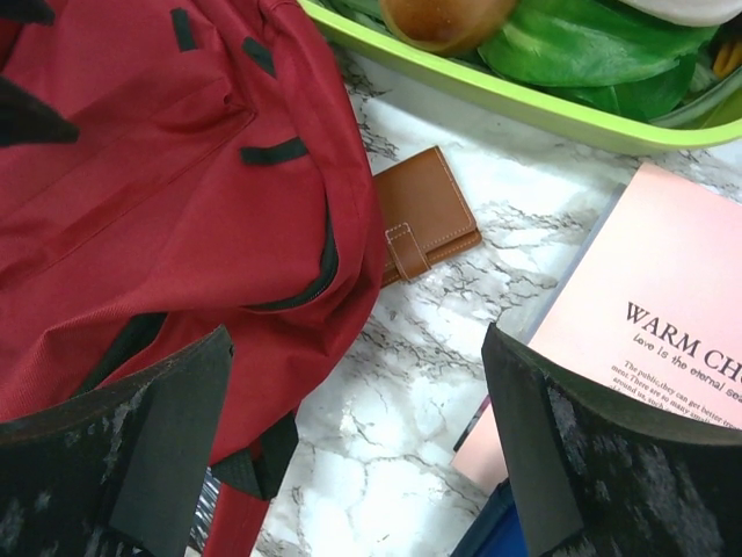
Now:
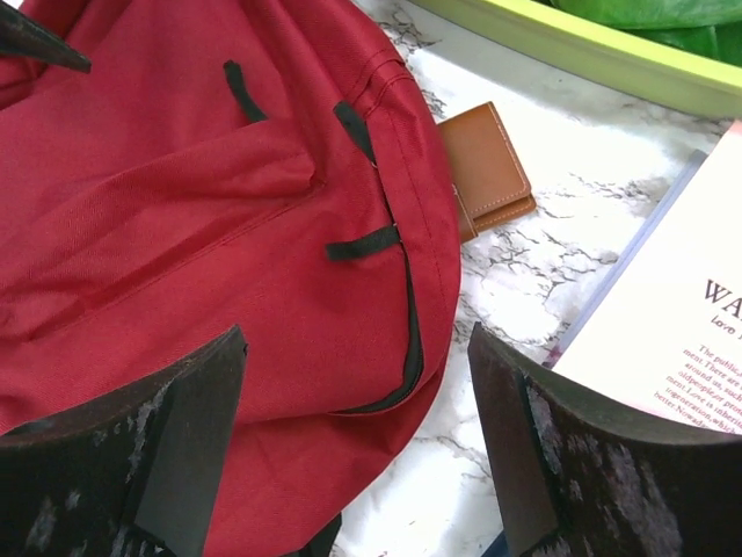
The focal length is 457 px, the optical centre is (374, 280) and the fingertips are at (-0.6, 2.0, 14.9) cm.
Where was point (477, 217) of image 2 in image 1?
[429, 251]
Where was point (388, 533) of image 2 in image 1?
[364, 547]
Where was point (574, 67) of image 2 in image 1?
[509, 113]
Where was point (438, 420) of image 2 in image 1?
[404, 439]
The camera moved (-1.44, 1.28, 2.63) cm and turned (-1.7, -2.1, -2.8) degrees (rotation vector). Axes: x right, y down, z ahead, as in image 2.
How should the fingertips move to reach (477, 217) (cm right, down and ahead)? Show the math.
In image 1: (429, 251)
Lens distortion: small
Corrected for the turn = (429, 251) rotated by (1.7, 2.1, 2.8) degrees = (448, 240)
Shift in x = 448 - 477 = -29 px
Pixels from centre = 448 - 374 = 74 px
Depth = (focal length * move right - pixels from centre * move ahead) / shift = (457 * (-1.44) - 74 * 2.63) / (-29) = (-658.08 - 194.62) / (-29) = -852.7 / (-29) = 29.4 cm
Right of the camera = (x - centre x) * depth / focal length = (477 - 374) * 29.4 / 457 = 6.6 cm
Down from the camera = (y - centre y) * depth / focal length = (217 - 280) * 29.4 / 457 = -4.1 cm
Offset = (right, down, depth) - fingertips = (6.6, -4.1, 29.4) - (-0.6, 2.0, 14.9) = (7.2, -6.1, 14.5) cm
Would the fingertips close on that exact spot? no
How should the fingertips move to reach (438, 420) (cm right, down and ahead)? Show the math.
In image 1: (404, 439)
Lens distortion: small
Corrected for the turn = (404, 439) rotated by (1.7, 2.1, 2.8) degrees = (413, 426)
Shift in x = 413 - 438 = -25 px
Pixels from centre = 413 - 374 = 39 px
Depth = (focal length * move right - pixels from centre * move ahead) / shift = (457 * (-1.44) - 39 * 2.63) / (-25) = (-658.08 - 102.57) / (-25) = -760.65 / (-25) = 30.4 cm
Right of the camera = (x - centre x) * depth / focal length = (438 - 374) * 30.4 / 457 = 4.3 cm
Down from the camera = (y - centre y) * depth / focal length = (420 - 280) * 30.4 / 457 = 9.3 cm
Offset = (right, down, depth) - fingertips = (4.3, 9.3, 30.4) - (-0.6, 2.0, 14.9) = (4.9, 7.3, 15.5) cm
Would the fingertips close on that exact spot? no
